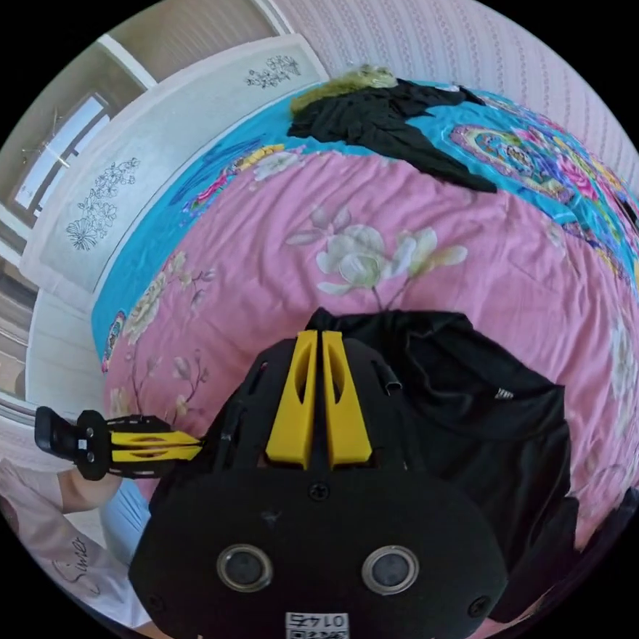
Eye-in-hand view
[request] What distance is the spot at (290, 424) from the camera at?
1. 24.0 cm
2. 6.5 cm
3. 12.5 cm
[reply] 2.
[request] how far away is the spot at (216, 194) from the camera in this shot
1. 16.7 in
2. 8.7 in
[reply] 1.
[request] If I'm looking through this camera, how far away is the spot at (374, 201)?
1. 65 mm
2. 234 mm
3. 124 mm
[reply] 2.
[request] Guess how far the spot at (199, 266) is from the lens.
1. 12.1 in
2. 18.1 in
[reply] 1.
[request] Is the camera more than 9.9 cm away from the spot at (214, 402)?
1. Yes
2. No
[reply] 1.
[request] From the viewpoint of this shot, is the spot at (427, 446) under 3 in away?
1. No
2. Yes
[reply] 1.
